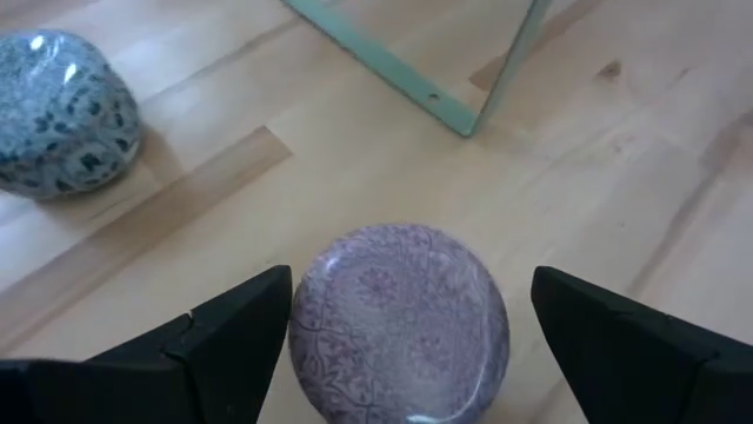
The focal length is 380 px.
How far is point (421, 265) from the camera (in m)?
0.09
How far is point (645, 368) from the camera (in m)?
0.07
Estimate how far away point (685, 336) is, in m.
0.07
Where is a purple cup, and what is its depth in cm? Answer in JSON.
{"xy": [398, 309], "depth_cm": 8.9}
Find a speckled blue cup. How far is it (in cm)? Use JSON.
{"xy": [65, 112], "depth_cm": 13.6}
